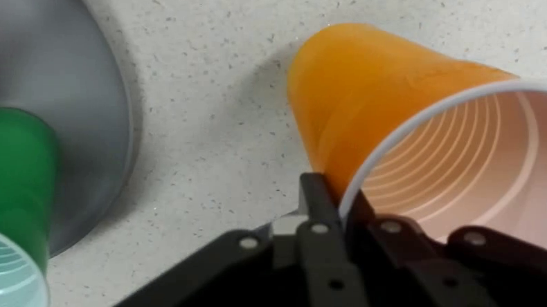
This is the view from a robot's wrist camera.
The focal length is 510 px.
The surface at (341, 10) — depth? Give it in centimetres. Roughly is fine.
29 cm.
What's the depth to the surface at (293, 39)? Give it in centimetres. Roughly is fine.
30 cm.
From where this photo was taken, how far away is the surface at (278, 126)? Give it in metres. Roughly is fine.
0.33 m.
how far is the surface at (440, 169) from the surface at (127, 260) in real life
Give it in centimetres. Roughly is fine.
25 cm.
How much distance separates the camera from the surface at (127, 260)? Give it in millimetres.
376 mm.
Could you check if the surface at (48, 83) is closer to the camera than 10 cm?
No.
